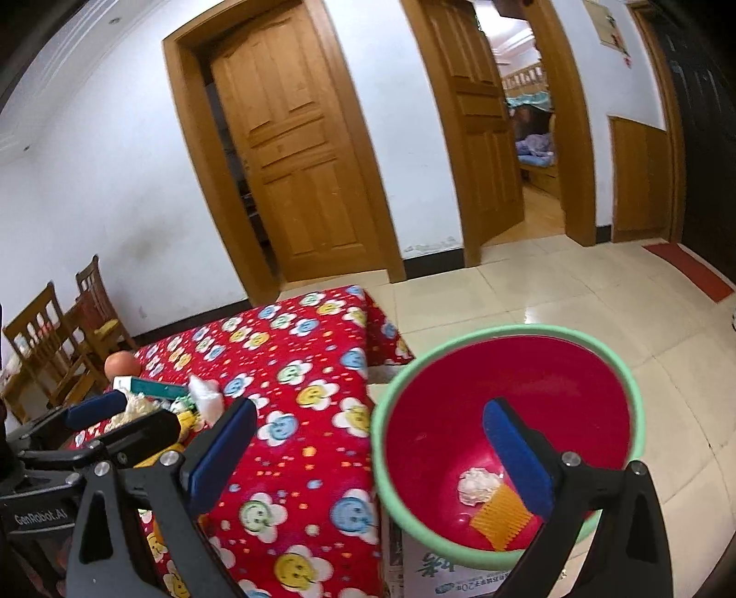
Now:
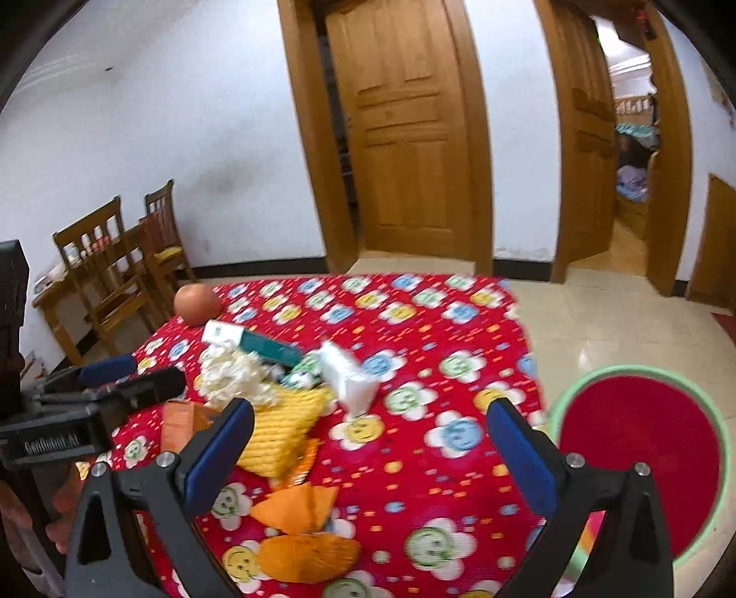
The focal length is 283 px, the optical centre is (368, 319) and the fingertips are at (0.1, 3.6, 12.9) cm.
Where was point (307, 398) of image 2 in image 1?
[181, 419]
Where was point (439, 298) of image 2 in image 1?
[290, 319]
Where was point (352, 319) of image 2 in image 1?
[224, 354]
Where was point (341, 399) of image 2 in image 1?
[203, 416]
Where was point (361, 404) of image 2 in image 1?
[214, 416]
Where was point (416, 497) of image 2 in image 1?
[247, 478]
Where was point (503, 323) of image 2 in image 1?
[339, 326]
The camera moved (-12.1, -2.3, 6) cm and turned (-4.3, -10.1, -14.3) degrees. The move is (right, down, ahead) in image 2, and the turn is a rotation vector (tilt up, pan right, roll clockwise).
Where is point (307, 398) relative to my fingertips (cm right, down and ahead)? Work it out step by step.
Match in image 1: (181, 419)
Lens distortion: too large to triangulate
Estimated depth: about 20.4 cm
Right of the camera: about -4.6 cm
Down from the camera: about 5.9 cm
From the fingertips = (right, down, depth) - fingertips = (-4.6, 5.9, 20.4) - (0.1, 3.6, 12.9) = (-4.7, 2.3, 7.5) cm
If I closed now, would that point be between the fingertips? no
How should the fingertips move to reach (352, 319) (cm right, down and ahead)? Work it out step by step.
Match in image 1: (224, 354)
Lens distortion: too large to triangulate
Estimated depth: about 33.1 cm
Right of the camera = (x - centre x) * depth / focal length = (352 - 368) * 33.1 / 283 = -1.9 cm
Down from the camera = (y - centre y) * depth / focal length = (319 - 319) * 33.1 / 283 = 0.0 cm
From the fingertips = (right, down, depth) - fingertips = (-1.9, 0.0, 33.1) - (0.1, 3.6, 12.9) = (-2.0, -3.6, 20.2) cm
If I closed now, would that point be between the fingertips? no
